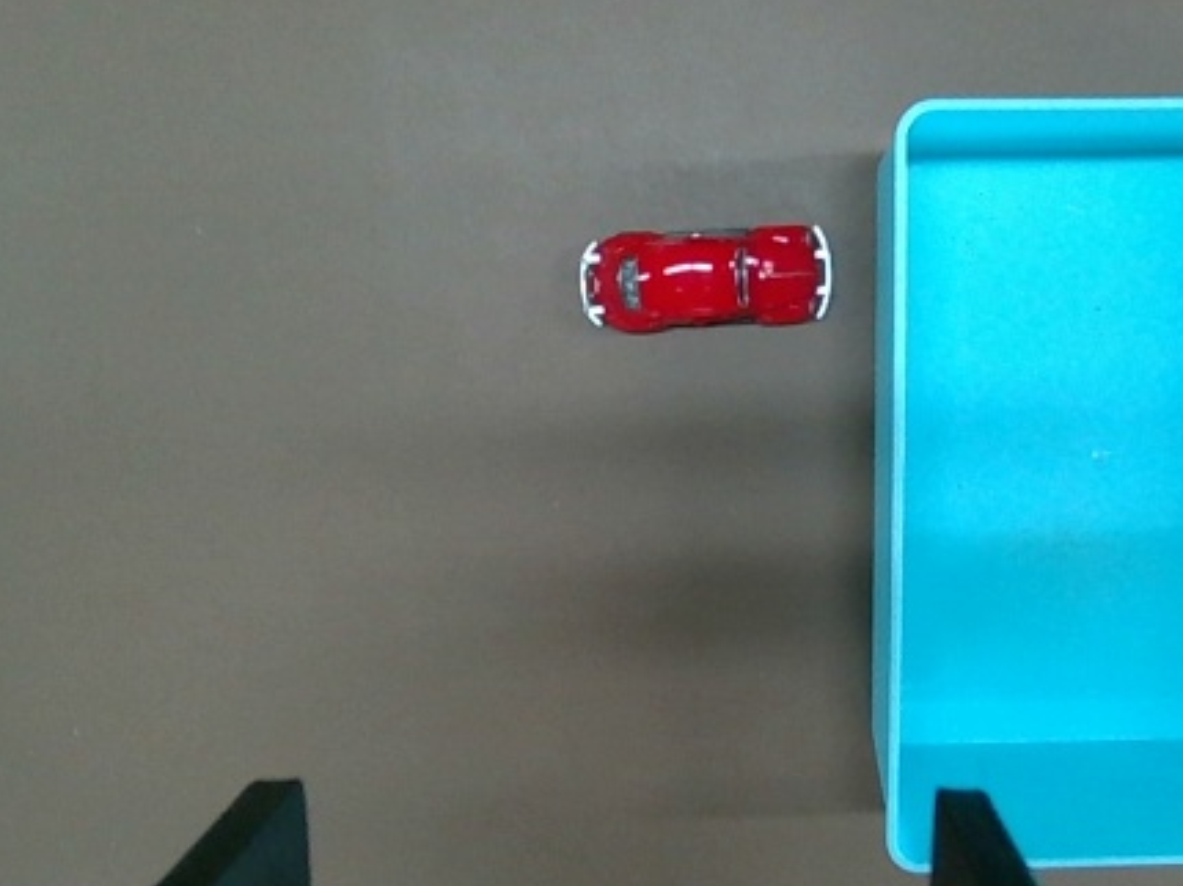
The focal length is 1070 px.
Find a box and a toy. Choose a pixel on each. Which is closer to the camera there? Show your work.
Box: pixel (1107, 477), depth: about 52.8 cm
Toy: pixel (702, 282), depth: about 47.6 cm
Comparison: 47.6 < 52.8
Closer to the camera: toy
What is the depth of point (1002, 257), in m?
0.51
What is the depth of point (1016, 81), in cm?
50.0
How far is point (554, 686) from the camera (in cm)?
54.9
